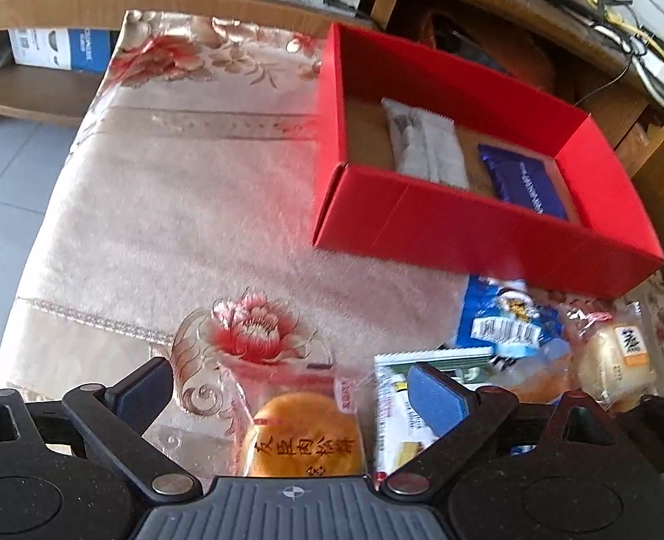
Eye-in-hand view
Tell me the distance from the viewpoint to the surface at (413, 79). Measure in inches.
=> 12.6
I want to know how far the surface at (83, 262) is from the camera. Measure in inches.
=> 7.5
Is the surface at (506, 302) or the surface at (404, 190) the nearer one?
=> surface at (404, 190)
For the surface at (397, 89) and the surface at (335, 110), which is farther from the camera?
=> surface at (397, 89)
Please estimate how far the surface at (506, 302) lies from the surface at (397, 89). Measure in inches.
=> 8.4
Along the viewing direction, how far away is the surface at (450, 244)? Measure in inches.
=> 9.1
